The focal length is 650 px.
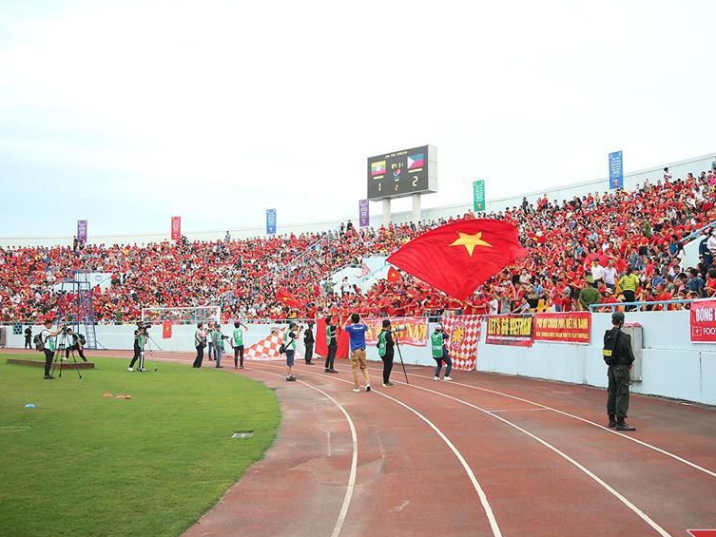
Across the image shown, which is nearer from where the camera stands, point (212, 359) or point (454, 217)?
point (212, 359)

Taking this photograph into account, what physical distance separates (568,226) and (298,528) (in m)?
27.8

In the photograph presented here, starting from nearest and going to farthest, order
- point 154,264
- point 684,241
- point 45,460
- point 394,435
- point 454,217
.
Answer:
point 45,460 < point 394,435 < point 684,241 < point 454,217 < point 154,264

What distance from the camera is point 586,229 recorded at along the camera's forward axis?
28738mm

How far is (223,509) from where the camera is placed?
7283mm

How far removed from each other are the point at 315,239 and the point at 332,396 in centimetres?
3650

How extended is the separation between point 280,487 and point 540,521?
10.9 feet

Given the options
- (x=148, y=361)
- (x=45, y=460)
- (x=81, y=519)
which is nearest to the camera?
(x=81, y=519)

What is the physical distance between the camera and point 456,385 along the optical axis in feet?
64.4

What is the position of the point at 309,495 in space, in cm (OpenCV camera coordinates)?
(-58, 274, 781)

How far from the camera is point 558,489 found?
7.58 metres

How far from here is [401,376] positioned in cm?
2298

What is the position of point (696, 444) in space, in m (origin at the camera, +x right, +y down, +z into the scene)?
(5.32, 2.77, 9.78)

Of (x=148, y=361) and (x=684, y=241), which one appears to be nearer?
(x=684, y=241)

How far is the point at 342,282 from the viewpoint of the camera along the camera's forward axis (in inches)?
1682

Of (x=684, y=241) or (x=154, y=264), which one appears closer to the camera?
(x=684, y=241)

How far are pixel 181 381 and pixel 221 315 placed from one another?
22.7 m

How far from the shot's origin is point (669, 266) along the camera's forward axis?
17872mm

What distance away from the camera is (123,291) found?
172 feet

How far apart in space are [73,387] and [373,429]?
10.9 meters

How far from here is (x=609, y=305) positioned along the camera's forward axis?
17570 millimetres

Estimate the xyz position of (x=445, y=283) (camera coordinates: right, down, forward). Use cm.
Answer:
(311, 54, 2271)

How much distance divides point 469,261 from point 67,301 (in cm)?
3541
